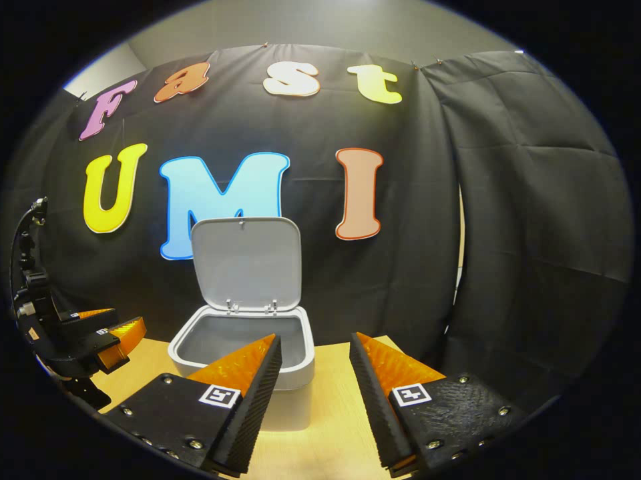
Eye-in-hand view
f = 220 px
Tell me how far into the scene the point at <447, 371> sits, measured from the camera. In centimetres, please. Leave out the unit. 52.9
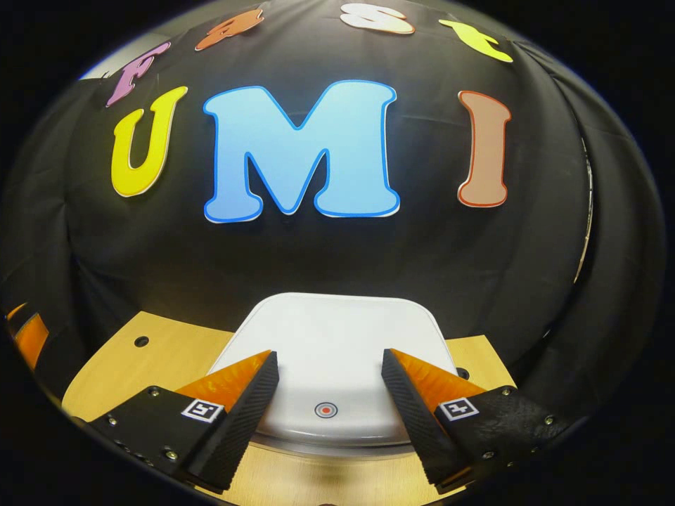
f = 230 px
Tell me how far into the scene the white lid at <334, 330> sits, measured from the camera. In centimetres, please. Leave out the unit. 20.6
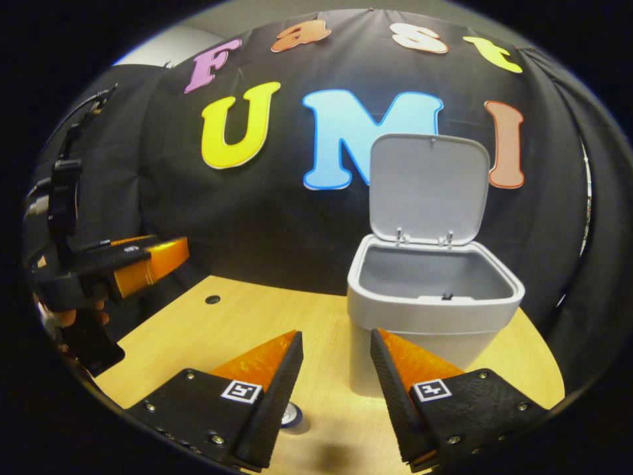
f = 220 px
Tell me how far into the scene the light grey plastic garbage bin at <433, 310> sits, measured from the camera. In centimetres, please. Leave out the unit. 16.5
